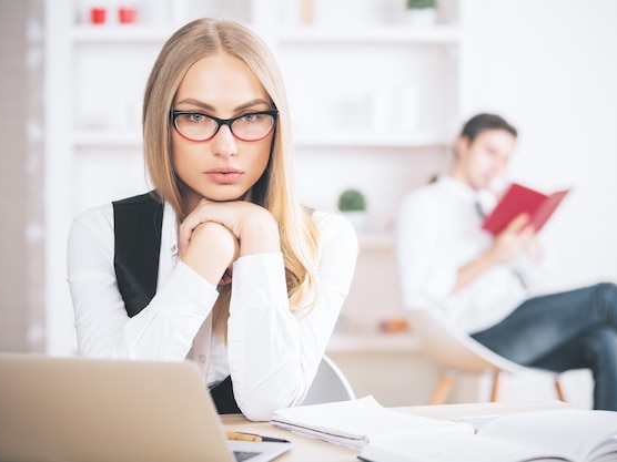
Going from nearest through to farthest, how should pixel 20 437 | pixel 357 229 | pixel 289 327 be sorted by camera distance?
pixel 20 437 < pixel 289 327 < pixel 357 229

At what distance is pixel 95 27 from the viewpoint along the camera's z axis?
135 inches

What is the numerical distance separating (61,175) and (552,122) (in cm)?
230

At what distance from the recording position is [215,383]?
1.37 metres

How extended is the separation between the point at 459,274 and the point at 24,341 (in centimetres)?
229

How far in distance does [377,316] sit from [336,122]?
952 mm

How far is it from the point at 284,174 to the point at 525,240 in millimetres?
1874

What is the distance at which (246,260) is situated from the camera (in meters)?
1.24

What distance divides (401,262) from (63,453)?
7.62 feet

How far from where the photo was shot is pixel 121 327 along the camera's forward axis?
4.24ft

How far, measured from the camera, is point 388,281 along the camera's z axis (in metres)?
3.71

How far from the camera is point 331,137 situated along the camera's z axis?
136 inches

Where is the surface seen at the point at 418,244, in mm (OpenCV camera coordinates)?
(436, 53, 3048)

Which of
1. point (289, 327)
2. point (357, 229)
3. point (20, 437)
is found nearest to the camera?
point (20, 437)

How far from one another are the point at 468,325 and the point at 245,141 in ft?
6.38

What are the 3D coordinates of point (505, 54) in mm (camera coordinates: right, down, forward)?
(955, -855, 3741)

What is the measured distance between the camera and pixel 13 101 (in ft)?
13.1

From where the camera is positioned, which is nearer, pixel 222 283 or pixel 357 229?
pixel 222 283

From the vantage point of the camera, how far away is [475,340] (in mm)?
2958

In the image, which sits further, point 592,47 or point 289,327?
point 592,47

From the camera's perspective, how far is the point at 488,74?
3.73 meters

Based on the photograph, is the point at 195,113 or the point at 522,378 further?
the point at 522,378

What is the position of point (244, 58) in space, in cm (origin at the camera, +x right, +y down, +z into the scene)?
(-11, -30, 134)
